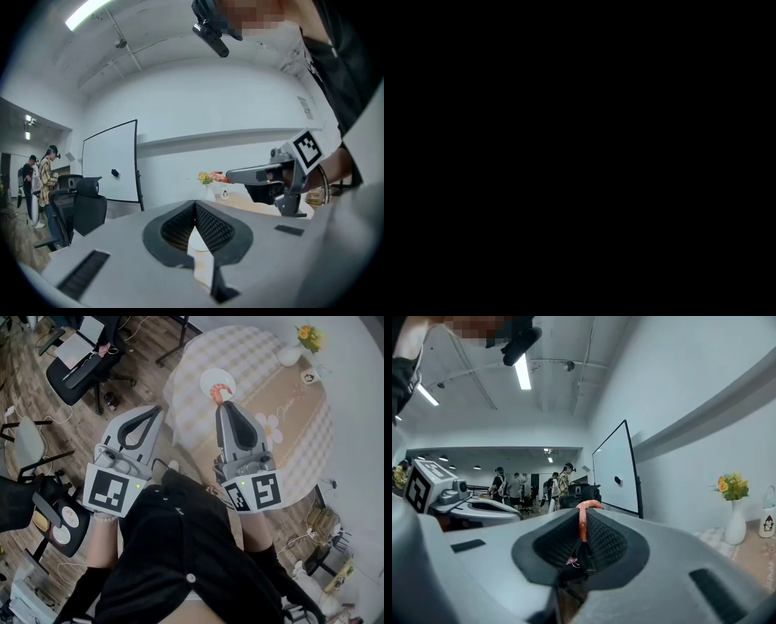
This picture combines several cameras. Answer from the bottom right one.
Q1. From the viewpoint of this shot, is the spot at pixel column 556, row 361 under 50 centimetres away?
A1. Nope

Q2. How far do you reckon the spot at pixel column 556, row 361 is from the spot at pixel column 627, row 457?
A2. I'd say 185.3 centimetres.

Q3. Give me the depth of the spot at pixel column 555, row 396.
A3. Close to 230.5 centimetres.

